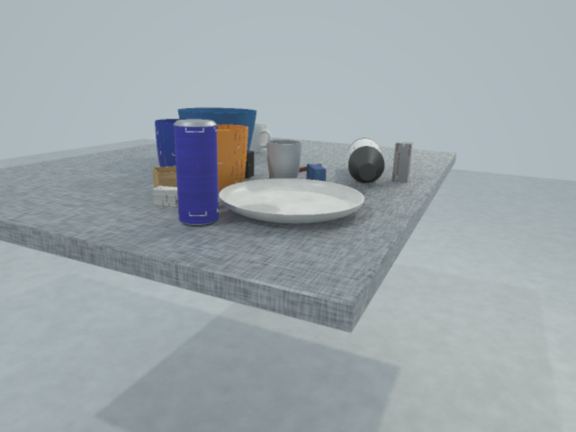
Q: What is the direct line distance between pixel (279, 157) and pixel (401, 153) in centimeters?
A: ~25.1 cm.
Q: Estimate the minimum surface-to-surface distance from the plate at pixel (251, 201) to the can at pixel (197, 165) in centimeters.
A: ~1.2 cm.
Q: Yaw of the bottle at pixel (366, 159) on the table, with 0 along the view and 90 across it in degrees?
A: ~7°.
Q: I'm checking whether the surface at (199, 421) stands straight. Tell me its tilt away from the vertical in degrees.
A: ~90°.
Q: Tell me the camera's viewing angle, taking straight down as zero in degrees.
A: ~73°.
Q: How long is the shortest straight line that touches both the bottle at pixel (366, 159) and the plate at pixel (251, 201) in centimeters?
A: ~6.5 cm.
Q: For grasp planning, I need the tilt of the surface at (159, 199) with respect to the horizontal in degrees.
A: ~90°.
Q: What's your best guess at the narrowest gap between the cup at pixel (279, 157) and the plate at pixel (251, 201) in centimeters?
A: ~1.8 cm.
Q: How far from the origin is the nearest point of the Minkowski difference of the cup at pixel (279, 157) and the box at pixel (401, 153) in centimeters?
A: ~19.2 cm.
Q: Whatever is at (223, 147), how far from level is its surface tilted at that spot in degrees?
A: ~86°.
